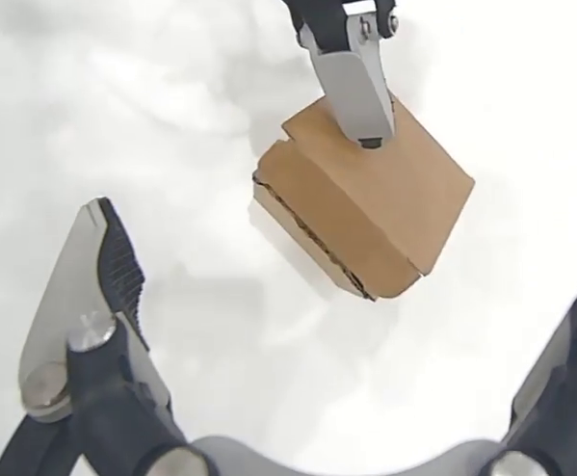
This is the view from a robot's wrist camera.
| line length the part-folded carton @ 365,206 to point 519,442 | 119 millimetres |
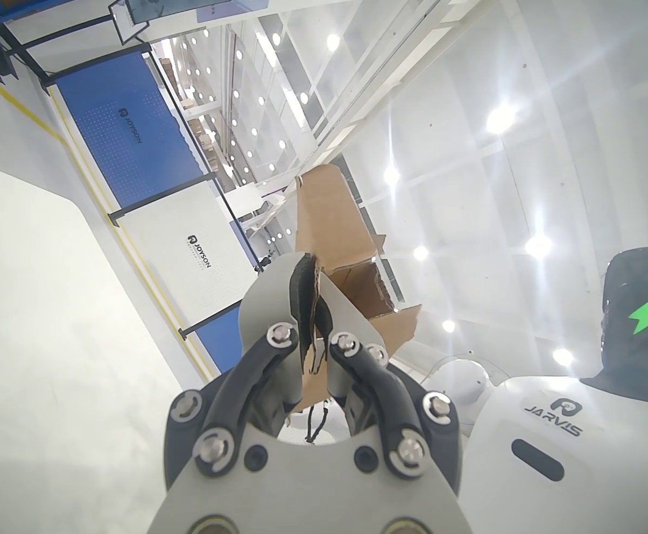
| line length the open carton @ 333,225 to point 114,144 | 3504 millimetres |
